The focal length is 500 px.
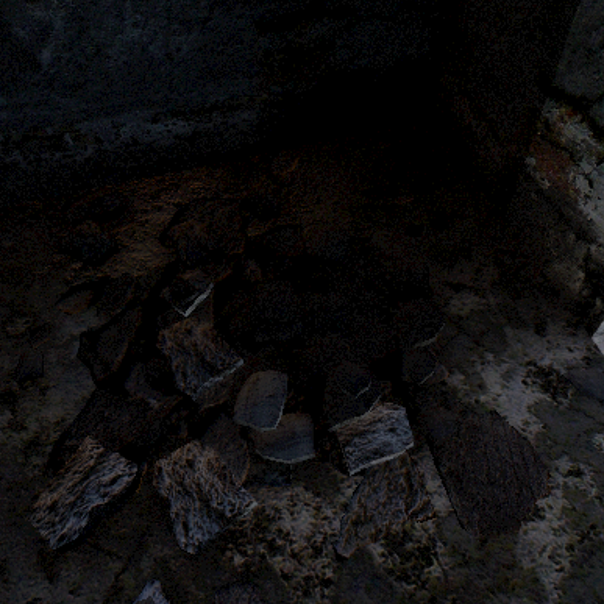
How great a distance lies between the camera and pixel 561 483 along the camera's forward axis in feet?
6.22

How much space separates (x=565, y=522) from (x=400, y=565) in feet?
2.05

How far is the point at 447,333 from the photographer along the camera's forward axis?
231 centimetres

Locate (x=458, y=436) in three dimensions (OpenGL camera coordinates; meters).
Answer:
(0.63, -0.54, -2.02)

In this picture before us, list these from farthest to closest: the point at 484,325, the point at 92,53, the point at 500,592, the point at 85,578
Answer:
1. the point at 92,53
2. the point at 484,325
3. the point at 85,578
4. the point at 500,592

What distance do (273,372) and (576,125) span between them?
63.5 inches

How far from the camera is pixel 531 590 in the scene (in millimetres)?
1707

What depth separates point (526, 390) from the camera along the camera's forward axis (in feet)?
6.95

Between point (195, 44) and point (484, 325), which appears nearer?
point (484, 325)

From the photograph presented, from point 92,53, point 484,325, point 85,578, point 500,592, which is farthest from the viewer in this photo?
point 92,53

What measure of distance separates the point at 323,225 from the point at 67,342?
1.43m

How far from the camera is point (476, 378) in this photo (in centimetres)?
217

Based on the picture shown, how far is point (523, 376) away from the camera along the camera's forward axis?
2156mm

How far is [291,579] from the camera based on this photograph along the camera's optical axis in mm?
1787

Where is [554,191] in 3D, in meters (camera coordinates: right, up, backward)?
(1.16, 0.51, -2.22)

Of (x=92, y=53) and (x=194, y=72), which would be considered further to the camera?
(x=194, y=72)

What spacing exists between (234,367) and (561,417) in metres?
1.39

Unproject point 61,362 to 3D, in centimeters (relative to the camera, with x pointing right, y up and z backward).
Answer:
(-111, -28, -238)

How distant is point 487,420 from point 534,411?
208mm

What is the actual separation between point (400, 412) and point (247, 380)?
641 millimetres

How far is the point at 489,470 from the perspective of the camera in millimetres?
1933

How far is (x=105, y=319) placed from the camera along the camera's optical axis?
98.7 inches

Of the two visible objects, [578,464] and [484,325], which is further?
[484,325]
